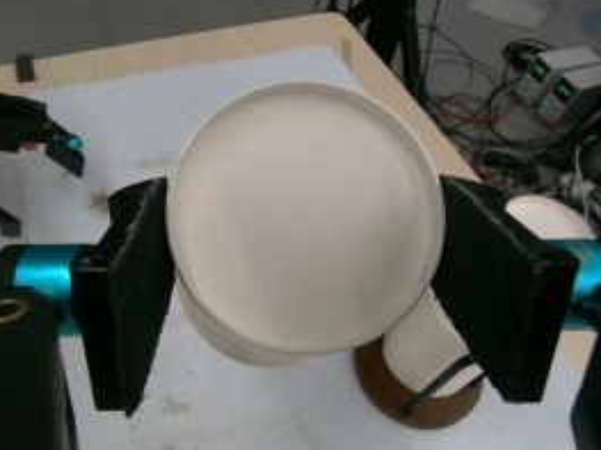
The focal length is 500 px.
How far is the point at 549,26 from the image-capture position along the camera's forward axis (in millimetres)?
2083

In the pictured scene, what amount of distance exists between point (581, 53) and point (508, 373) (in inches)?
75.09

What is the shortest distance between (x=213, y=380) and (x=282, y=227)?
1.039 feet

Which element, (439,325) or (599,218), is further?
(599,218)

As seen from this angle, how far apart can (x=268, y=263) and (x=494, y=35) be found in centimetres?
216.7

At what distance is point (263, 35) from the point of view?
67.9 cm

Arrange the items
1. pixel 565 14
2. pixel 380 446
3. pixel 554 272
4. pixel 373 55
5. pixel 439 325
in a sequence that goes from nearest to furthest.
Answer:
pixel 554 272
pixel 439 325
pixel 380 446
pixel 373 55
pixel 565 14

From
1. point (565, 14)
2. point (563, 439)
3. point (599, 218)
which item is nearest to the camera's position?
point (563, 439)

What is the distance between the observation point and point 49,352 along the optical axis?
0.060 meters

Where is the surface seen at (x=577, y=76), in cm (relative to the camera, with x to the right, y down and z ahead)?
(84.7, -45.7, 160.9)

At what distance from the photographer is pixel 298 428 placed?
37.4 centimetres

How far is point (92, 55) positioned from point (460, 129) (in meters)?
1.249

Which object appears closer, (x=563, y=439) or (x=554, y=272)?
(x=554, y=272)

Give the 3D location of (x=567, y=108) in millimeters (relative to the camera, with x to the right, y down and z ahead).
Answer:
(825, -361, 1616)

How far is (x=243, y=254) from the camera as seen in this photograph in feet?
0.319

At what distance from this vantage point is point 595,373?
0.076 metres

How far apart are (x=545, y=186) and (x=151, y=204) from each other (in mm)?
1579

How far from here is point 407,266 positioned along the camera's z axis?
0.100 m

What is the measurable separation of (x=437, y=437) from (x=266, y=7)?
1736mm

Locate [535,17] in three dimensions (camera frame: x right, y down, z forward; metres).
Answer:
(0.949, -0.843, 2.113)

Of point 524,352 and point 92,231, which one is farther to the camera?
point 92,231

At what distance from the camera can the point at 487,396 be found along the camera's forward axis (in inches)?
16.35

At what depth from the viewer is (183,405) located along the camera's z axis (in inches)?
14.54
